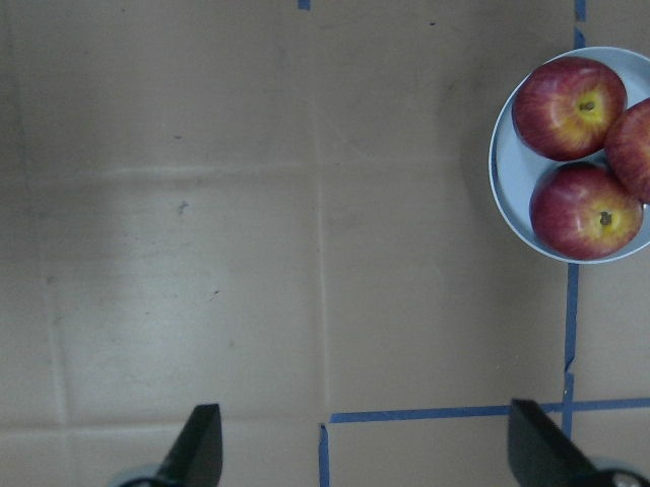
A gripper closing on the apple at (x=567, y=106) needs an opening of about 7.0 cm.
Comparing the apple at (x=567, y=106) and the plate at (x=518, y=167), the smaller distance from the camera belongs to the apple.
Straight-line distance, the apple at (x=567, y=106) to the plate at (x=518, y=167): 7.7 cm.
